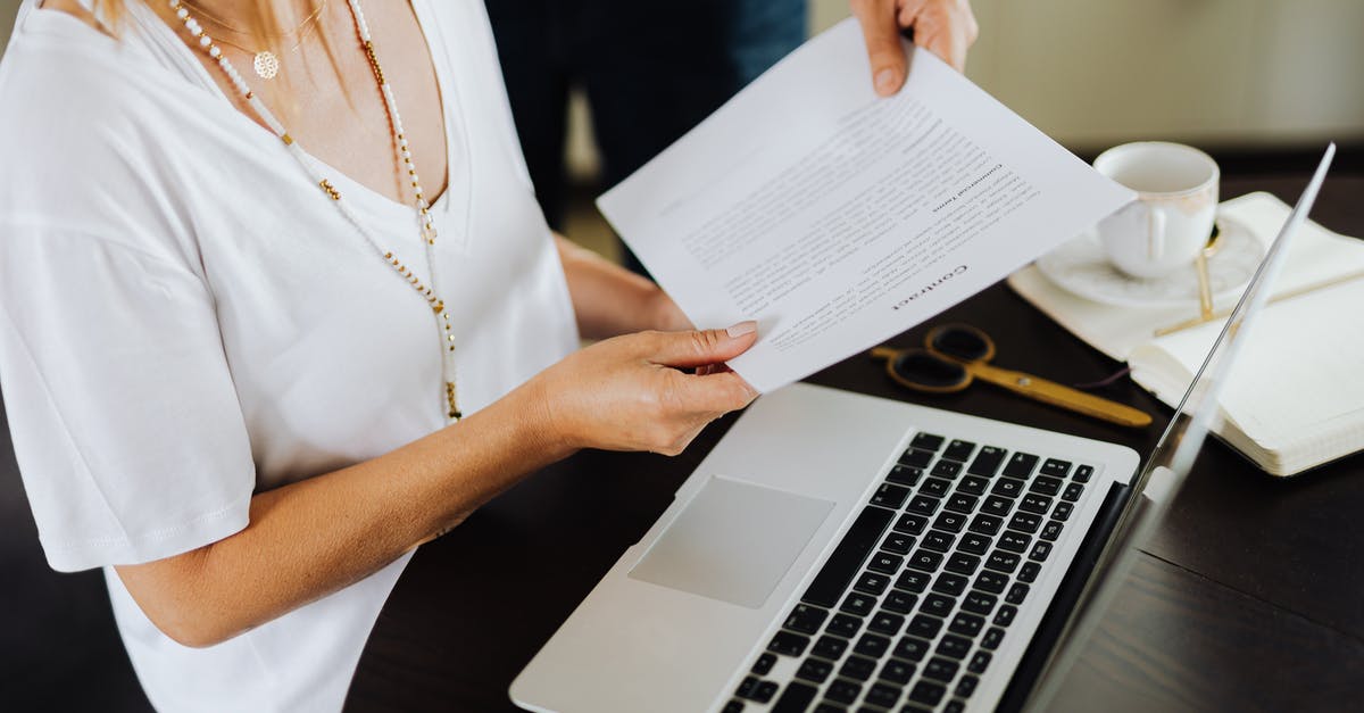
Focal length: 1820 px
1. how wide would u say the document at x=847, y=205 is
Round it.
17 centimetres.
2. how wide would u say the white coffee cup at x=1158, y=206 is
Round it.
8 centimetres.
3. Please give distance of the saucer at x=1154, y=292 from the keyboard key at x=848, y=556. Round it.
31 centimetres.
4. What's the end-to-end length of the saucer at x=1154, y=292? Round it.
13 centimetres.
